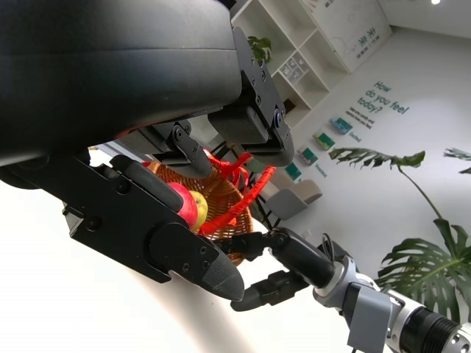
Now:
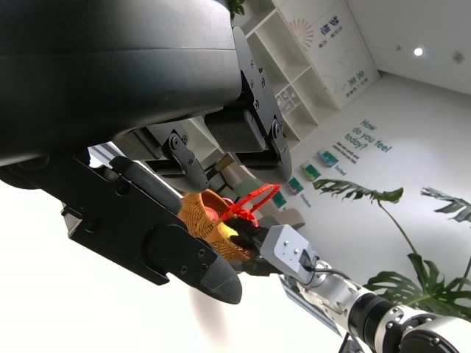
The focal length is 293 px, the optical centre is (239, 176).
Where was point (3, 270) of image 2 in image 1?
[24, 298]
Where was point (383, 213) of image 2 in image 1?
[403, 178]
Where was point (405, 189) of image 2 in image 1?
[427, 152]
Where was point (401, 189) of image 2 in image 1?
[423, 152]
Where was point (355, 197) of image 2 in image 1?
[375, 164]
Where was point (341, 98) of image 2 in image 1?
[352, 60]
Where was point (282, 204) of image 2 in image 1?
[297, 175]
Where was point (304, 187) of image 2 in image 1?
[318, 157]
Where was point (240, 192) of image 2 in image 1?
[253, 167]
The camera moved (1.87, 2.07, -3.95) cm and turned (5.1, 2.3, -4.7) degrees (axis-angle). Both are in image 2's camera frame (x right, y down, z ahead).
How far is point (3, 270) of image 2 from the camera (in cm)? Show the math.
Match in image 1: (24, 298)
Lens distortion: small
Without the rotation = (24, 298) rotated by (-5.1, -2.3, 4.7) degrees = (-15, 314)
Disparity in y = 314 - 270 = 44 px
Pixels from centre = 314 - 176 = 138 px
Depth = (focal length * move down - pixels from centre * move ahead) / disparity = (293 * 2.07 - 138 * (-3.95)) / 44 = (606.51 - (-545.1)) / 44 = 1151.61 / 44 = 26.2 cm
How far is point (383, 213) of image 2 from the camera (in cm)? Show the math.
Match in image 1: (403, 178)
Lens distortion: small
Without the rotation = (403, 178) rotated by (-5.1, -2.3, 4.7) degrees = (387, 217)
Disparity in x = 387 - 383 = 4 px, too small to triangulate
Estimated depth: about 279.7 cm
